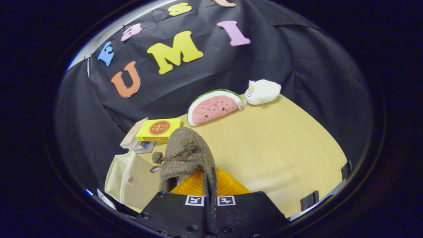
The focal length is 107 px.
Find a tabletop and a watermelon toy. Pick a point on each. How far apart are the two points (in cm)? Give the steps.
Tabletop: at (284, 152), depth ≈ 28.2 cm
Watermelon toy: at (215, 107), depth ≈ 52.2 cm
Gap across the image ≈ 30.1 cm
Depth gap = 52.2 − 28.2 = 24.0 cm
Total distance = √(gap across the image² + depth gap²) = √(30.1² + 24.0²) = 38.5 cm
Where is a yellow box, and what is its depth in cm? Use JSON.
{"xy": [158, 129], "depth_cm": 54.3}
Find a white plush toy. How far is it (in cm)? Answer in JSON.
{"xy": [262, 92], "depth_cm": 47.4}
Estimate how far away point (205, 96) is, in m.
0.520
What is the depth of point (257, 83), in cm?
50.3
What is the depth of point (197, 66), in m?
0.662
